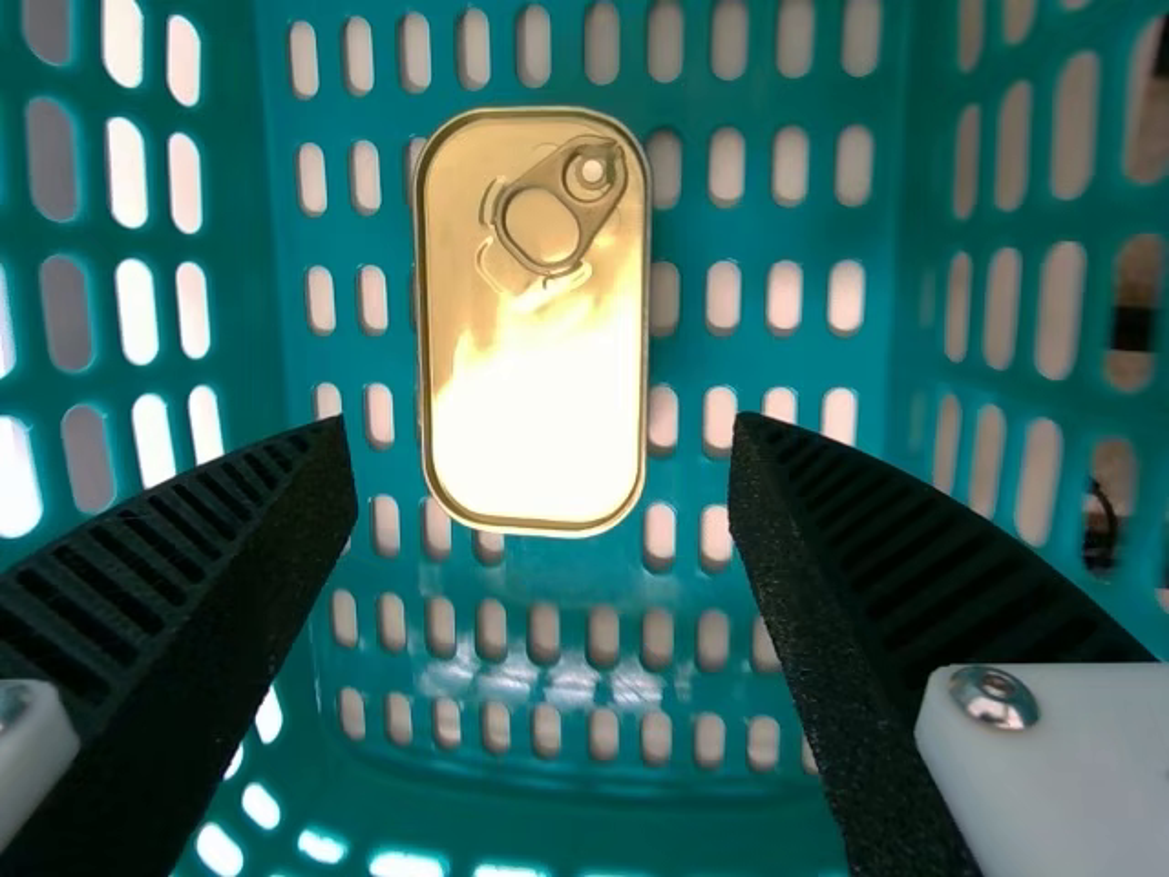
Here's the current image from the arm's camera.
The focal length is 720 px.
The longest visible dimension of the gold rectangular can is 10.6 cm.
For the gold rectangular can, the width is 5.9 cm.
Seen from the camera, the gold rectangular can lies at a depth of 18.2 cm.
